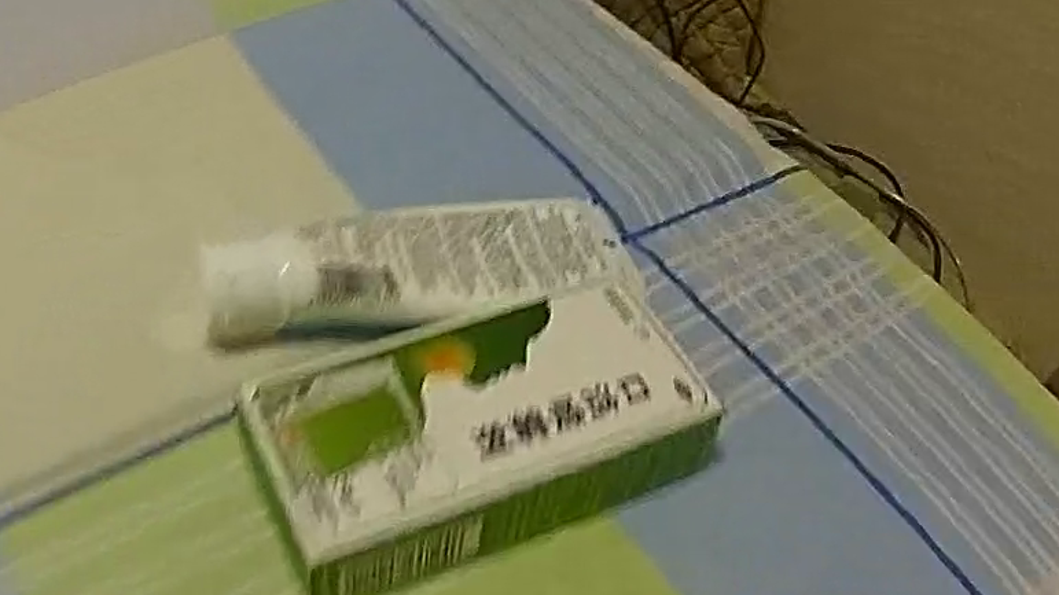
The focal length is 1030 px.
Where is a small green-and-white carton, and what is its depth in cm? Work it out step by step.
Pixel: (411, 456)
Opposite edges: (447, 325), (525, 539)
Size in pixels = sqrt((525 - 447)^2 + (539 - 325)^2) = 228 px
Real size ≈ 5.7 cm
Distance = focal length * real size / size in pixels = 1030 * 5.7 / 228 = 25.8 cm
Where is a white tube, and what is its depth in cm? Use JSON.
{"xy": [372, 270], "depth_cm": 28.4}
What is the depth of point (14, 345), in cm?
28.5
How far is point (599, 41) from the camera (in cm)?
39.0
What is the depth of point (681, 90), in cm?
37.4
